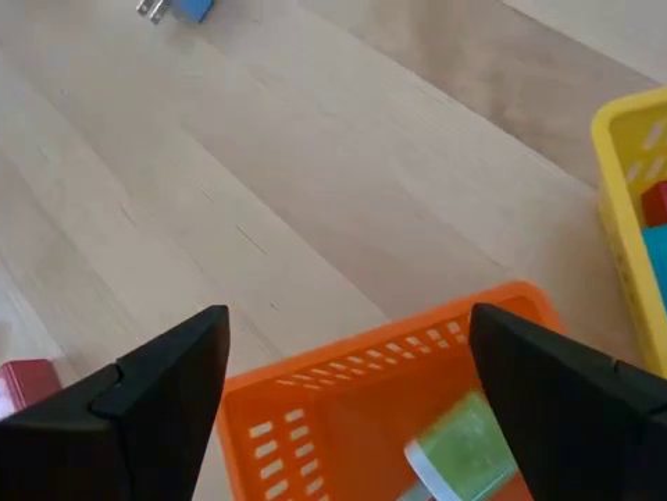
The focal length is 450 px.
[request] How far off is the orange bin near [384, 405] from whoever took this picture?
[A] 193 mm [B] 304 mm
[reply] A
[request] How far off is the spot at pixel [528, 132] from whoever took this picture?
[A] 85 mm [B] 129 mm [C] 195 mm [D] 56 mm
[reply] C
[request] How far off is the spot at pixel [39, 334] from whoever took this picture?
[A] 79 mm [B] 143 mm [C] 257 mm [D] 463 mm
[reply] C
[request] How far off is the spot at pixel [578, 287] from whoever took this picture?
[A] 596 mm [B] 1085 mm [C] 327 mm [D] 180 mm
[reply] D
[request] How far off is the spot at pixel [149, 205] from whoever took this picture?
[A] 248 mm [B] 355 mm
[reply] A
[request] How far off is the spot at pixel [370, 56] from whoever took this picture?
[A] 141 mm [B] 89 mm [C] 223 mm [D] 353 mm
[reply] C
